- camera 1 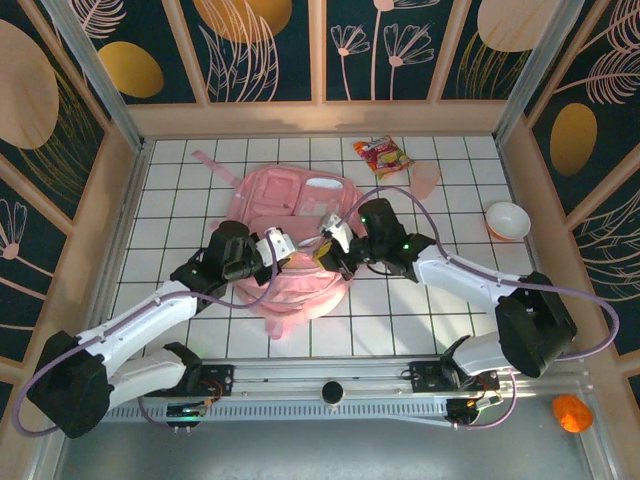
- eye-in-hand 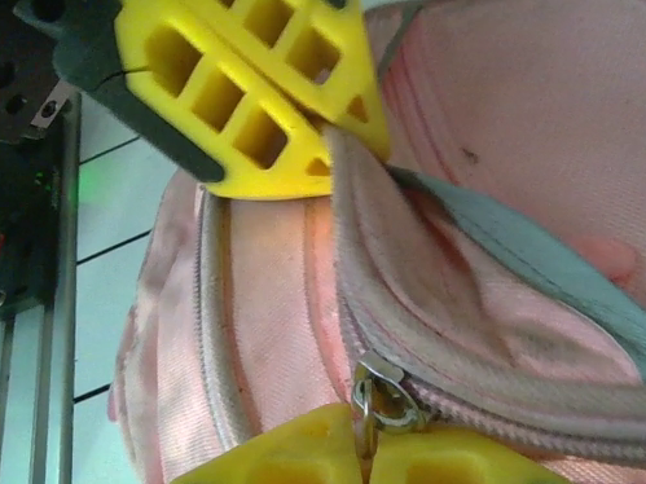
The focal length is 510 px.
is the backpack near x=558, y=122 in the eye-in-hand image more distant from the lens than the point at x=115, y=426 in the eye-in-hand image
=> no
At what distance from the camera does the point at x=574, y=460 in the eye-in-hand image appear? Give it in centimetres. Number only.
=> 8.1
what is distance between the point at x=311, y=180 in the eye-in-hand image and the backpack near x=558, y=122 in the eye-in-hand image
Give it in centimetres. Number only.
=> 10.1
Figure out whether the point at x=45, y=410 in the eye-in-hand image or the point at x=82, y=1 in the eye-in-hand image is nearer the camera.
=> point at x=82, y=1 in the eye-in-hand image
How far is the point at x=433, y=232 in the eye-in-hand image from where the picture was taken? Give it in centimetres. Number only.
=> 11.4
